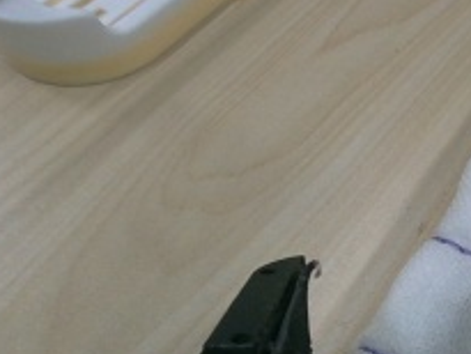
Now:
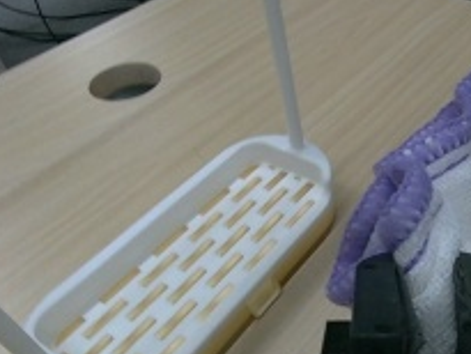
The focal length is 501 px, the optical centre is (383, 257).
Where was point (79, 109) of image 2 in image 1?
out of view
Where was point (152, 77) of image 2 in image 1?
out of view
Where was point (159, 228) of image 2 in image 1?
out of view
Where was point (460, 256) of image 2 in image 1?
on the gripper
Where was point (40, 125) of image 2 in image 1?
out of view
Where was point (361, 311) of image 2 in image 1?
on the gripper
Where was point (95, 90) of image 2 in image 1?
out of view
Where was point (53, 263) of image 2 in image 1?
out of view
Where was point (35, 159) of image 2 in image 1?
out of view
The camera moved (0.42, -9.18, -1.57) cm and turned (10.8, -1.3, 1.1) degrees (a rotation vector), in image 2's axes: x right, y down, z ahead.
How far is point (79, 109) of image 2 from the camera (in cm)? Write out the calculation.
Same point in image 1: out of view, so can't triangulate
Depth by eye ≈ 33.2 cm
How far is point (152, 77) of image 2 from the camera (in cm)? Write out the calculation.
Same point in image 1: out of view, so can't triangulate
Depth by eye ≈ 36.8 cm
